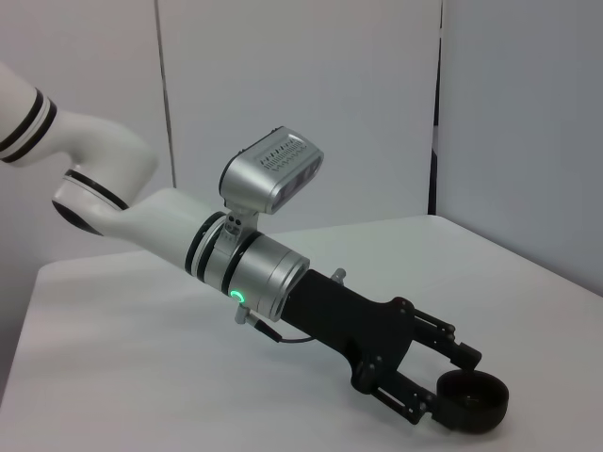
the teacup camera depth: 0.45 meters.
nearer the camera, the point at (203, 55) or the point at (381, 300): The point at (381, 300).
